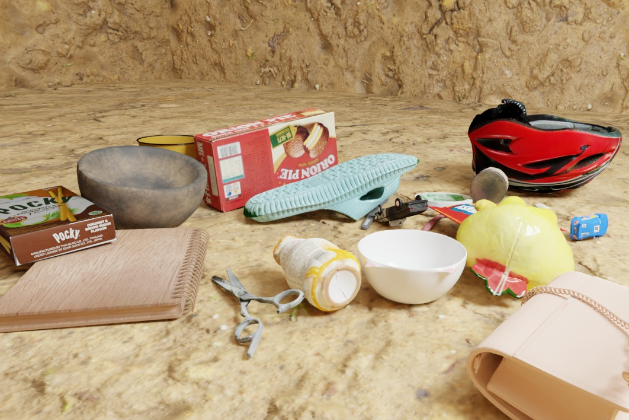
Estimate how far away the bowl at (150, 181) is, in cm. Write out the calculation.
Edges: (78, 186), (206, 186)
True size ~ 17.4 cm
Size in the image = 206 - 78 = 128 px
Focal length ~ 540 px
Depth = focal length * true size / size in the image = 540 * 17.4 / 128 = 73.4 cm
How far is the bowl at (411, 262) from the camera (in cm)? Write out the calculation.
Edges: (357, 258), (466, 258)
True size ~ 11.5 cm
Size in the image = 466 - 357 = 109 px
Depth = focal length * true size / size in the image = 540 * 11.5 / 109 = 57.0 cm
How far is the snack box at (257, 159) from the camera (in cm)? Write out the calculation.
Edges: (197, 159), (335, 126)
True size ~ 23.0 cm
Size in the image = sqrt((335 - 197)**2 + (159 - 126)**2) = 142 px
Depth = focal length * true size / size in the image = 540 * 23.0 / 142 = 87.5 cm
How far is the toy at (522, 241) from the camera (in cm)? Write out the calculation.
Edges: (477, 200), (520, 297)
True size ~ 12.2 cm
Size in the image = sqrt((520 - 477)**2 + (297 - 200)**2) = 106 px
Depth = focal length * true size / size in the image = 540 * 12.2 / 106 = 62.2 cm
